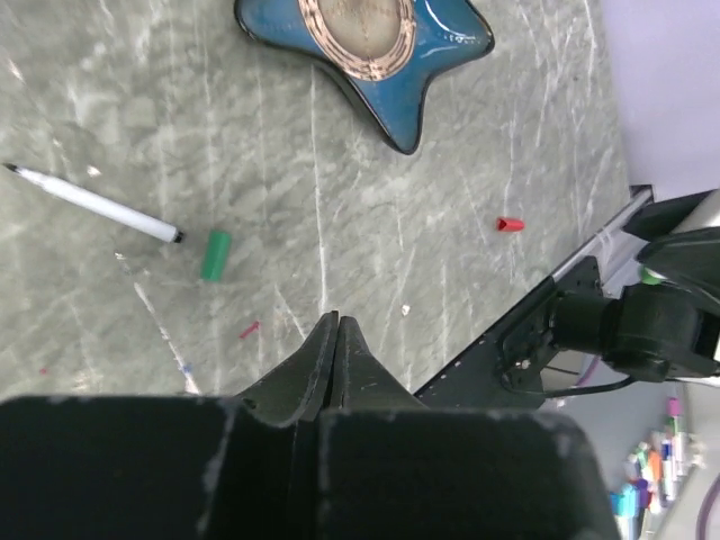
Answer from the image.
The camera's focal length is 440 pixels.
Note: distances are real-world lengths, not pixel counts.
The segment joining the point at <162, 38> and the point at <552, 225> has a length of 42.1 cm.
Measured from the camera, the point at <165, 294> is 26.3 cm away.
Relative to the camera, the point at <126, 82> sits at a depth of 24.4 cm.
